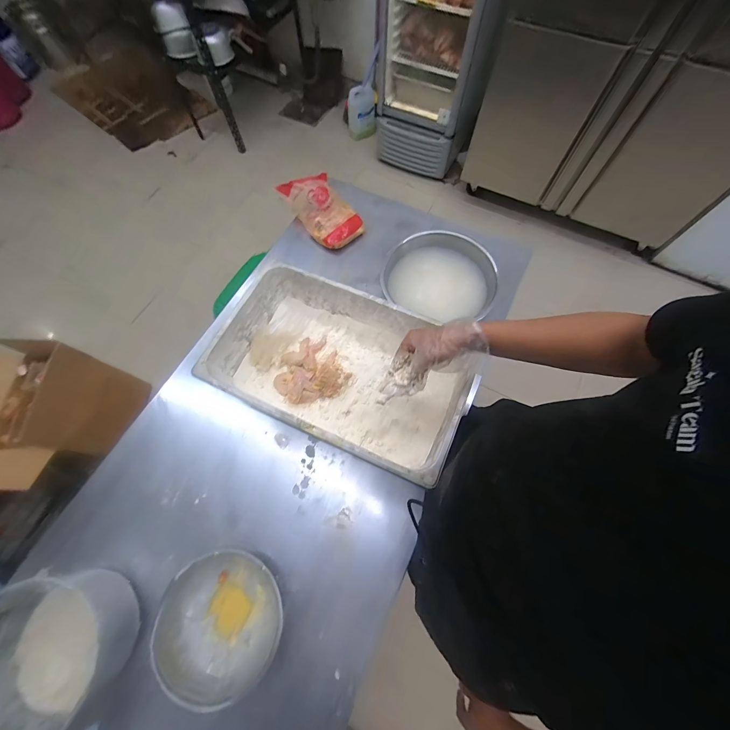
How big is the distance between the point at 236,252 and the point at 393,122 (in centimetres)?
142.6

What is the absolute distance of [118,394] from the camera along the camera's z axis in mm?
1418

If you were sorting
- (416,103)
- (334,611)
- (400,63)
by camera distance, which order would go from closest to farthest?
(334,611) → (400,63) → (416,103)

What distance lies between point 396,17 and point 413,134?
55.9 centimetres

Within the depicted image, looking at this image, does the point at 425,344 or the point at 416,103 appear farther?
the point at 416,103

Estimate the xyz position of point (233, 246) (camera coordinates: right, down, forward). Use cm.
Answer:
(-98.9, -89.6, 233.4)

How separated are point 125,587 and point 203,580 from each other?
5.96 inches

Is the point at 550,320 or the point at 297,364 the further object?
the point at 297,364

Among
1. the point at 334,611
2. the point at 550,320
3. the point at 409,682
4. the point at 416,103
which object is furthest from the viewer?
the point at 416,103

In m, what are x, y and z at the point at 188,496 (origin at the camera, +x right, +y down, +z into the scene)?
(-0.389, 0.289, 0.680)

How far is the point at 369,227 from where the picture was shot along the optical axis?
95.0 centimetres

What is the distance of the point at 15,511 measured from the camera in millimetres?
1396

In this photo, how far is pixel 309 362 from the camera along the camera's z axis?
758 mm

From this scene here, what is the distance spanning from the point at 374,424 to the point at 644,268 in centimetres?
218.7

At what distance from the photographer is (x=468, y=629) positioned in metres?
0.409

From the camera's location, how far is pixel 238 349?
0.724 meters

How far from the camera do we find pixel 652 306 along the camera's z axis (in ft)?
6.162

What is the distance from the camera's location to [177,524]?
0.653 metres

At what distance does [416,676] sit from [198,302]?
8.110ft

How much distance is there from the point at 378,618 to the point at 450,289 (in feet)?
2.602

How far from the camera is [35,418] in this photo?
1.141 meters

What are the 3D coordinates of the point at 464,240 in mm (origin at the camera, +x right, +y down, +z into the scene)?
(263, -330, 820)

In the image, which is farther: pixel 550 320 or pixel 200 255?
pixel 200 255
